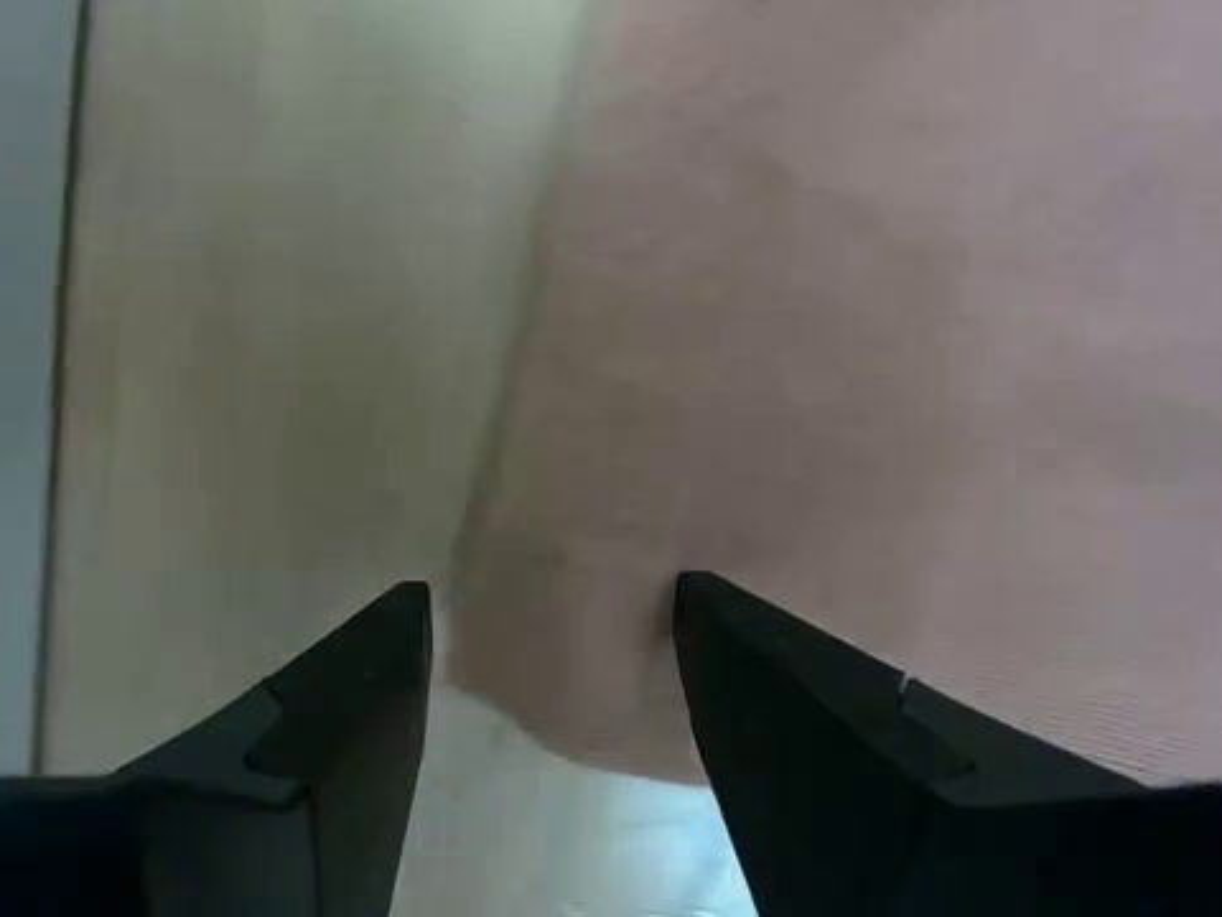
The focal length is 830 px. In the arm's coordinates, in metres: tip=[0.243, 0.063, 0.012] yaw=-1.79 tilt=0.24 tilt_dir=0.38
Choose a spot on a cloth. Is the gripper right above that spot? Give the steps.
Cloth: pixel (902, 385)
Going straight down, the gripper lands at: (575, 572)
Gap right in the picture: about 0.047 m
Gap up in the picture: about 0.029 m
Picture right, in the arm's axes = (cos(yaw), sin(yaw)) = (cos(-1.79), sin(-1.79)) = (-0.217, -0.976)
Picture up, in the arm's axes = (-sin(yaw), cos(yaw)) = (0.976, -0.217)
Move = gap right * picture right + gap up * picture up = 0.047 * (-0.217, -0.976) + 0.029 * (0.976, -0.217) = (0.018, -0.052) m
Target = tip + move = (0.243, 0.063) + (0.018, -0.052) = (0.261, 0.011) m
Length of the move = sqrt(0.018^2 + (-0.052)^2) = 0.055 m
Lined up (within 0.02 m)? 0.055 >= 0.02, so no
